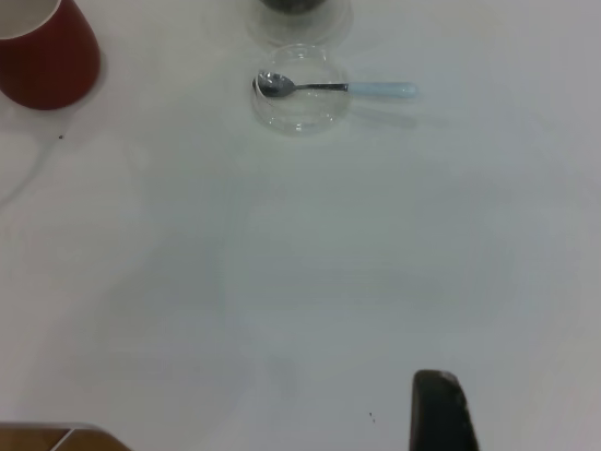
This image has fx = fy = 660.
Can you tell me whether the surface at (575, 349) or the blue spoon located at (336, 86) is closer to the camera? The surface at (575, 349).
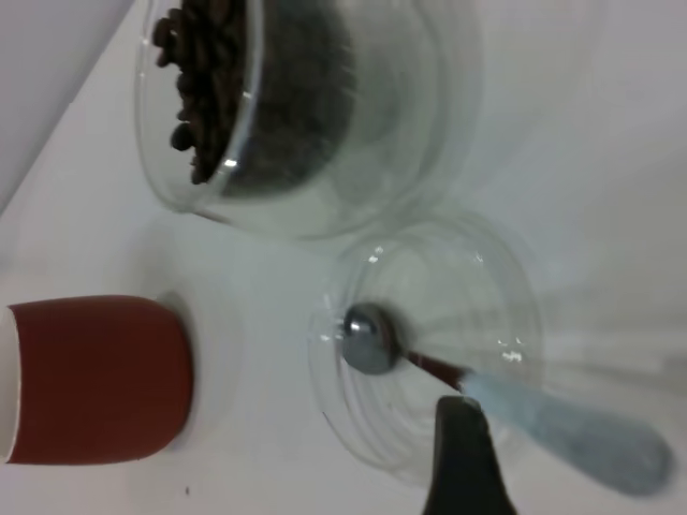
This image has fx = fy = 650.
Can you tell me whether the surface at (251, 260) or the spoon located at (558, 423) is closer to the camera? The spoon located at (558, 423).
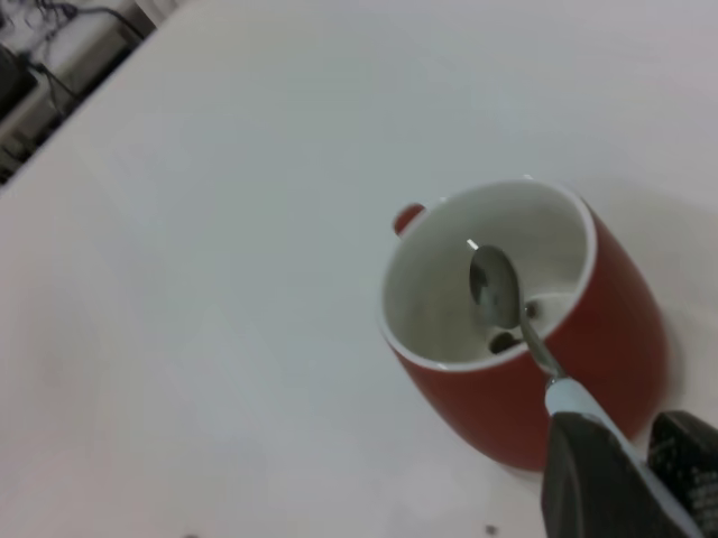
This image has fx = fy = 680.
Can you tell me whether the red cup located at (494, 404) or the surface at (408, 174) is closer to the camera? The red cup located at (494, 404).
